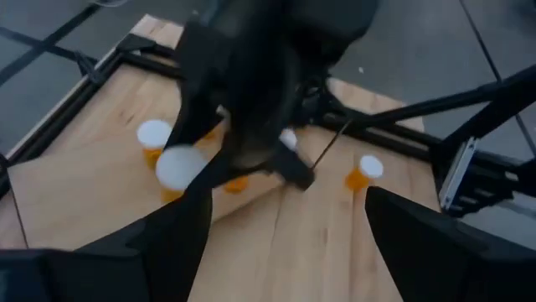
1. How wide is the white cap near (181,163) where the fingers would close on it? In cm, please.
4.7 cm
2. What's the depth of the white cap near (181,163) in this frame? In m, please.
0.254 m
